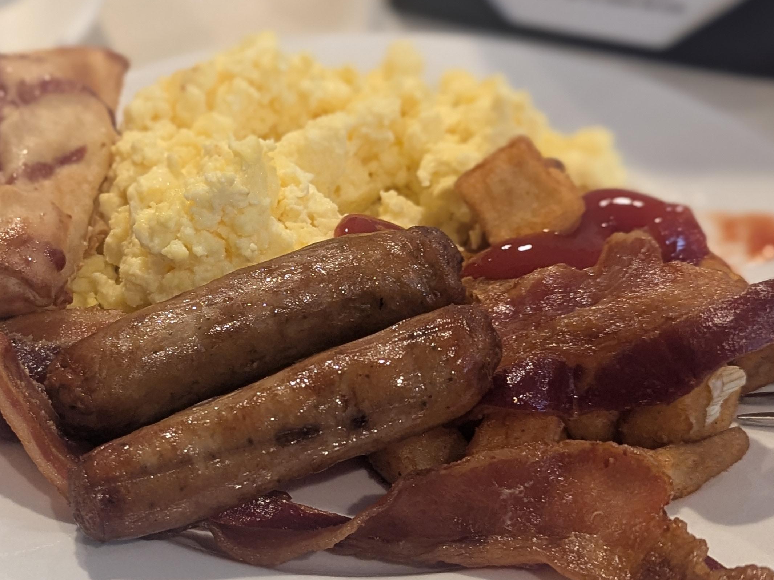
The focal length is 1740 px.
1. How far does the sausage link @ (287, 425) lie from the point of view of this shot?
I'd estimate 373 mm.
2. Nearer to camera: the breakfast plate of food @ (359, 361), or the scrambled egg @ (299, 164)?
the breakfast plate of food
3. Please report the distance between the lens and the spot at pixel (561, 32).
The camera is 602 mm from the spot at pixel (561, 32).
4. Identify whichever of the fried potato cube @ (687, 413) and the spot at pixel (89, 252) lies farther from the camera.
The spot at pixel (89, 252) is the more distant one.
